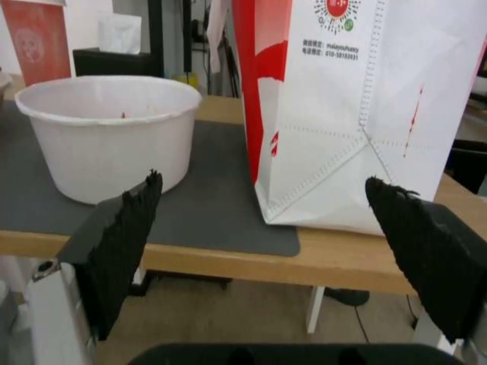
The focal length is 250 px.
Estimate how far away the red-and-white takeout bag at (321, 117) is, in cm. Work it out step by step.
Real span ≈ 24.9 cm
Edge pixels: (244, 117), (461, 117)
Apparent span = 461 - 244 = 217 px
Depth = focal length · real span / apparent span = 250 · 24.9 / 217 = 28.7 cm
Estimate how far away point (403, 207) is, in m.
0.097
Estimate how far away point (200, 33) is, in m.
2.149
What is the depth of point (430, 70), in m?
0.255
